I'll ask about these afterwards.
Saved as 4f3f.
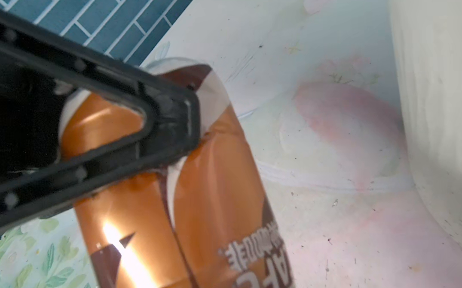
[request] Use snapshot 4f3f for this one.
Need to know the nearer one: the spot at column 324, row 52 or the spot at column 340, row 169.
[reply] spot at column 340, row 169
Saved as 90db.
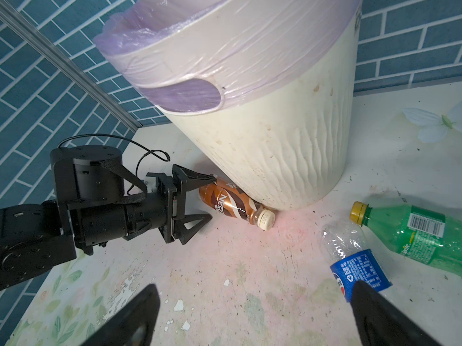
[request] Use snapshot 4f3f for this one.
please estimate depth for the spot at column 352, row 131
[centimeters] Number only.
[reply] 32.9
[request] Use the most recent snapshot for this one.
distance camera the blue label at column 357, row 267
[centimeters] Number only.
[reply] 21.0
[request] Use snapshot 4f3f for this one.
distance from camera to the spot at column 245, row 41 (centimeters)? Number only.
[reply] 50.2
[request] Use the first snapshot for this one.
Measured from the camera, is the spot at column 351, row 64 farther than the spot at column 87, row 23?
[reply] no
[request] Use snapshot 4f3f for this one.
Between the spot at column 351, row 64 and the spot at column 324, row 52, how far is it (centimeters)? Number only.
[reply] 4.7
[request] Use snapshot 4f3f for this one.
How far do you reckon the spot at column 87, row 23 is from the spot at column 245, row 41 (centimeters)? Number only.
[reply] 32.8
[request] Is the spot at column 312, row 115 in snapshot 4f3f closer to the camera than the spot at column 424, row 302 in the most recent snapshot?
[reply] no
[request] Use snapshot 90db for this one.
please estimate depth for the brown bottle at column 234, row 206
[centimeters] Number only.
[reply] 34.6
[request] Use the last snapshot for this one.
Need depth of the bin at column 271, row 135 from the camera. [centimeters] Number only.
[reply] 18.9
